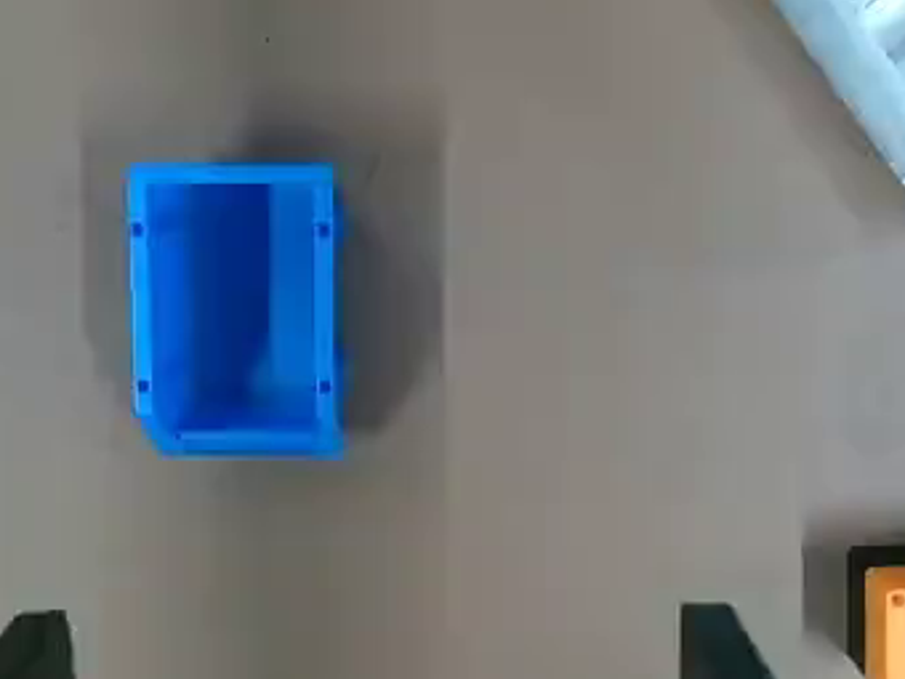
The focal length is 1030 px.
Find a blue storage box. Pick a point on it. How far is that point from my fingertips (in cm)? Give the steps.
Where the fingertips would meet: pixel (386, 613), depth ≈ 15.6 cm
Blue storage box: pixel (235, 240), depth ≈ 64.1 cm
Ahead = object depth - fingertip depth = 64.1 - 15.6 = 48.5 cm
Right of the fingertips ≈ -12.0 cm
Down from the fingertips ≈ -6.2 cm
Total distance = sqrt(ahead^2 + right^2 + down^2) = sqrt(48.5^2 + (-12.0)^2 + (-6.2)^2) = 50.3 cm
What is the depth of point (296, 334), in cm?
64.7
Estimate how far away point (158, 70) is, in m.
0.63
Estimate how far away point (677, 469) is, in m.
0.65
